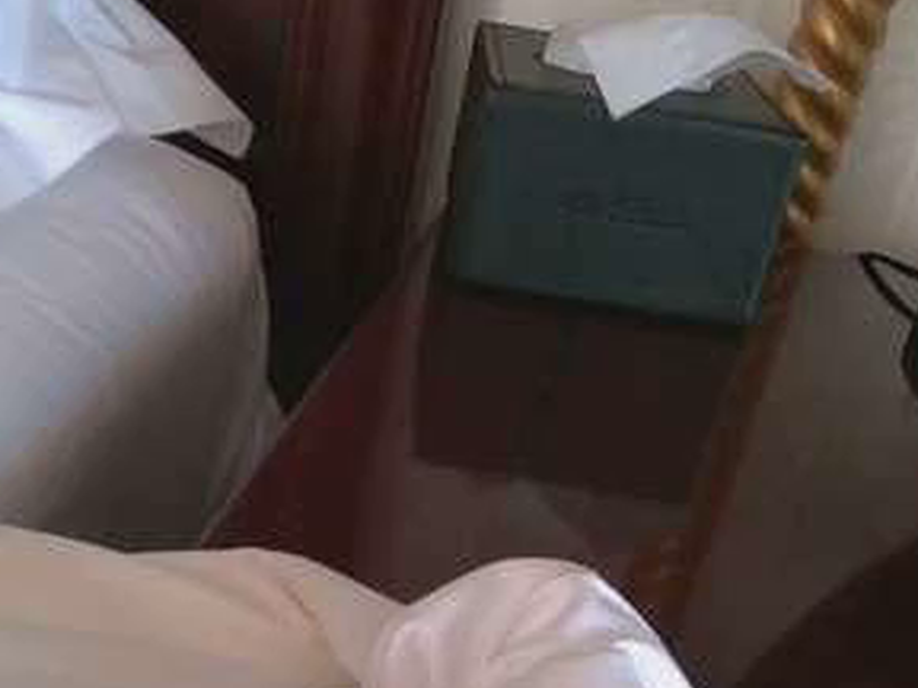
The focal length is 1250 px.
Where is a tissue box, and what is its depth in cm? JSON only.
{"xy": [655, 211], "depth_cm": 45.0}
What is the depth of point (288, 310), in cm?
71.2
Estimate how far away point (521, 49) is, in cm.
47.3
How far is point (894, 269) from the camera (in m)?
0.573
